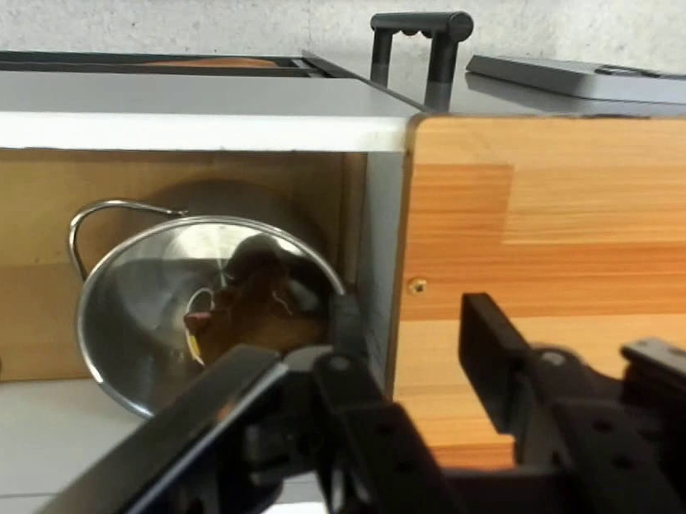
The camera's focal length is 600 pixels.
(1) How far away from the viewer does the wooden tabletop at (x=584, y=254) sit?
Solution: Depth: 0.231 m.
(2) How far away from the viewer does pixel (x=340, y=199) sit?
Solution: Depth: 0.299 m.
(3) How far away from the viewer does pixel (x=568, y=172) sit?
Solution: Depth: 0.218 m.
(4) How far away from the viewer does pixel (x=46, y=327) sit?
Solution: Depth: 0.307 m.
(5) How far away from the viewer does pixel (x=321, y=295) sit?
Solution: Depth: 0.285 m.
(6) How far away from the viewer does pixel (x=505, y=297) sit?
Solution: Depth: 0.233 m.
